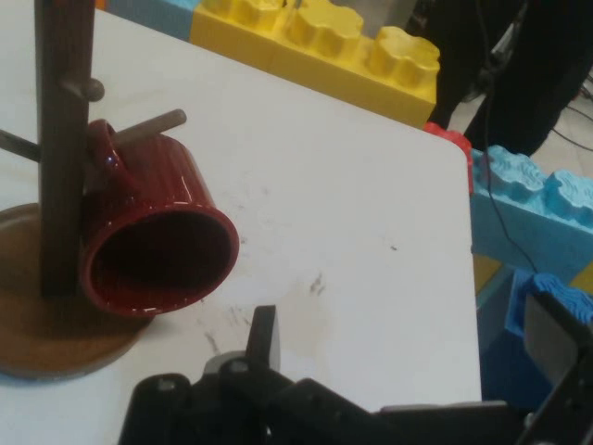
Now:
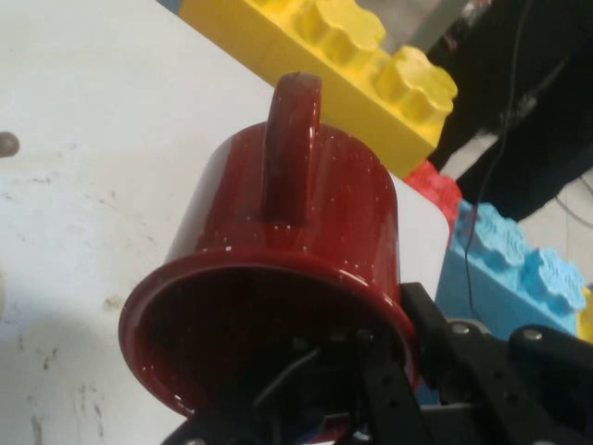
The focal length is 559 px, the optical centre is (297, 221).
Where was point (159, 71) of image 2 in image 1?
[202, 88]
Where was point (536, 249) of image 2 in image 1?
[552, 174]
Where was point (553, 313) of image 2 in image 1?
[583, 225]
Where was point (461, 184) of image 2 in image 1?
[468, 136]
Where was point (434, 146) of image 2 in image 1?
[433, 103]
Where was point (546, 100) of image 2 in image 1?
[520, 41]
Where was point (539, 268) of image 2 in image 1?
[559, 189]
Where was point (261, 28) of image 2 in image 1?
[259, 45]
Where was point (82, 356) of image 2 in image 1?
[222, 290]
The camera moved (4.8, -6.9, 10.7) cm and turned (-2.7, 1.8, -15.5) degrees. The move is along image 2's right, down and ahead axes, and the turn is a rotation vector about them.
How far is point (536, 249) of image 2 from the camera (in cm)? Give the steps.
Same point in image 1: (552, 174)
Lens distortion: small
With the camera's turn undone = (552, 174) rotated by (2.7, -1.8, 15.5) degrees = (539, 215)
Disparity in y = 215 - 249 = -34 px
Pixels from centre = 215 - 221 = -6 px
Depth = (focal length * move down - pixels from centre * move ahead) / disparity = (559 * (-6.9) - (-6) * 10.7) / (-34) = (-3857.1 - (-64.2)) / (-34) = -3792.9 / (-34) = 111.6 cm
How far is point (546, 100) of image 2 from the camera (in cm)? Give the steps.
Same point in image 1: (520, 41)
Lens distortion: small
With the camera's turn undone = (520, 41) rotated by (2.7, -1.8, 15.5) degrees = (546, 79)
Disparity in y = 79 - 100 = -21 px
Pixels from centre = 79 - 221 = -142 px
Depth = (focal length * move down - pixels from centre * move ahead) / disparity = (559 * (-6.9) - (-142) * 10.7) / (-21) = (-3857.1 - (-1519.4)) / (-21) = -2337.7 / (-21) = 111.3 cm
